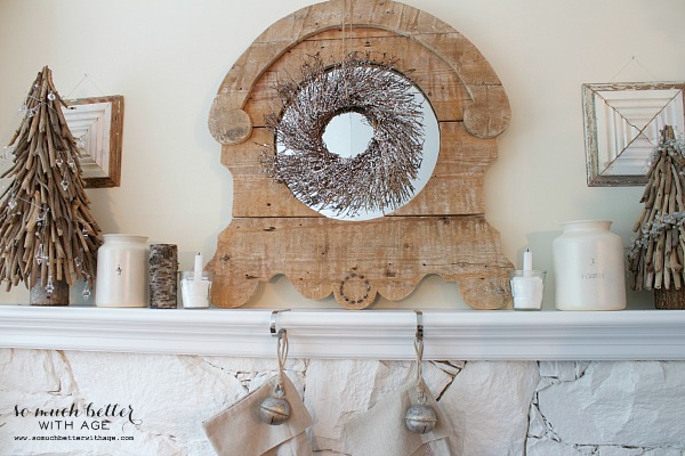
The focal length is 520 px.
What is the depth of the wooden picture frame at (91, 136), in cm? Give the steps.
Opposite edges: (95, 96), (95, 188)
Real size ≈ 23.4 cm
Size in the image = 188 − 96 = 92 px
Depth = focal length × real size / size in the image = 520 × 23.4 / 92 = 132.3 cm
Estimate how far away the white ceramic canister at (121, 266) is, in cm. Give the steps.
Opposite edges: (121, 234), (121, 307)
Real size ≈ 16.3 cm
Size in the image = 307 − 234 = 73 px
Depth = focal length × real size / size in the image = 520 × 16.3 / 73 = 116.1 cm
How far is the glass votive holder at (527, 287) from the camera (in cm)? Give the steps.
Opposite edges: (527, 270), (527, 310)
Real size ≈ 8.1 cm
Size in the image = 310 − 270 = 40 px
Depth = focal length × real size / size in the image = 520 × 8.1 / 40 = 105.3 cm
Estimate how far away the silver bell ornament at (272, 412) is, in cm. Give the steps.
Opposite edges: (258, 410), (290, 410)
Real size ≈ 6.2 cm
Size in the image = 290 − 258 = 32 px
Depth = focal length × real size / size in the image = 520 × 6.2 / 32 = 100.8 cm
